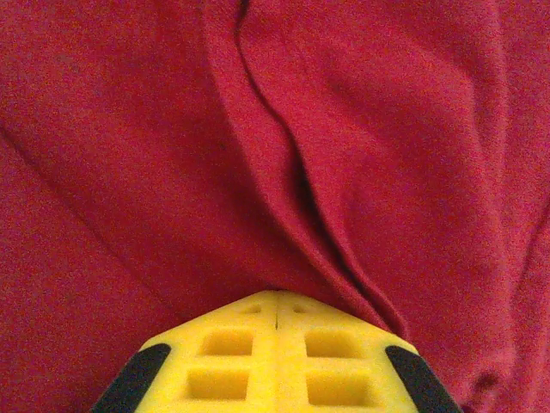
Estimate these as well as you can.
distance from camera to point <269, 108>: 8.7 centimeters.
point <357, 296> depth estimate: 8.1 centimeters.
point <238, 213> distance to camera: 8.8 centimeters.
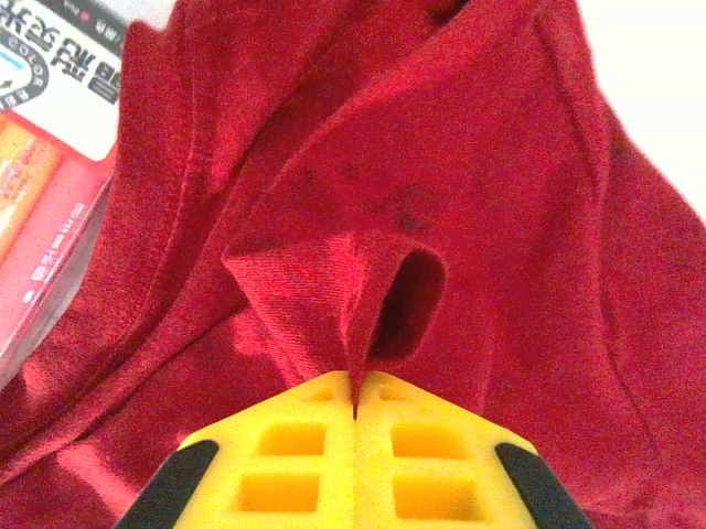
distance from camera to point <168, 495>: 5.3 centimeters.
point <212, 326> depth estimate: 14.2 centimeters.
point <280, 182> distance to camera: 12.8 centimeters.
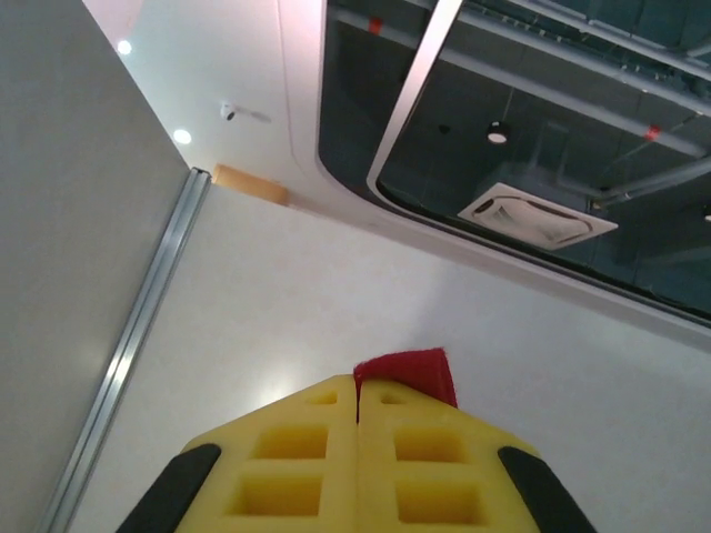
distance from camera to point <517, 341>: 74.3 centimeters.
point <526, 192> depth estimate: 262.0 centimeters.
point <644, 217> distance to camera: 284.2 centimeters.
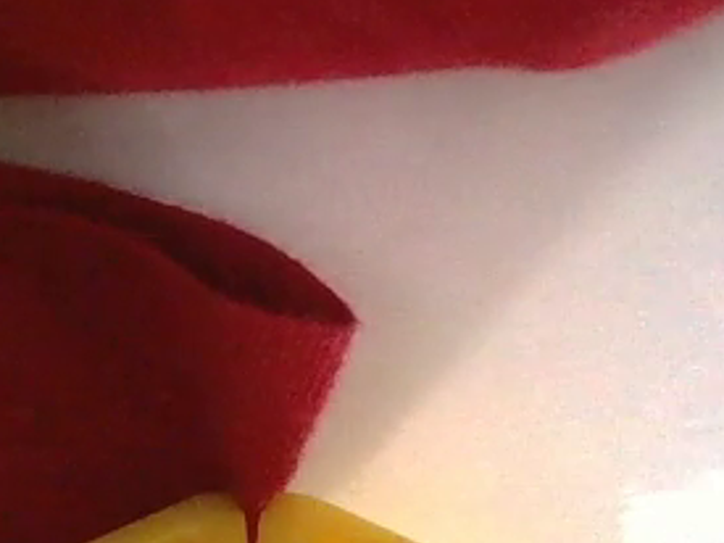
distance from camera to point <485, 25>: 8.5 centimeters.
point <156, 54> depth estimate: 8.4 centimeters.
point <422, 19> distance to camera: 8.4 centimeters.
